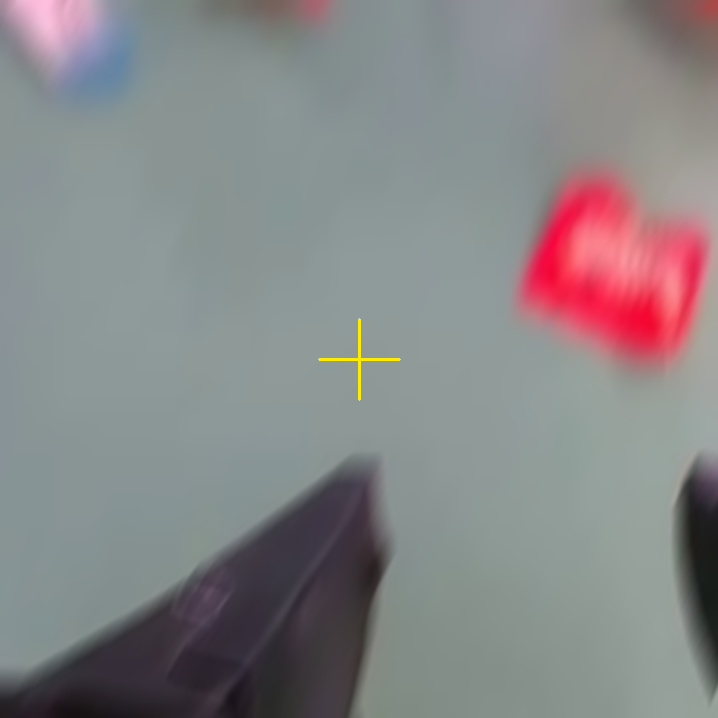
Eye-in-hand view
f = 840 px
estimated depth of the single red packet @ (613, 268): 398 millimeters
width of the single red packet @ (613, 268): 83 millimeters
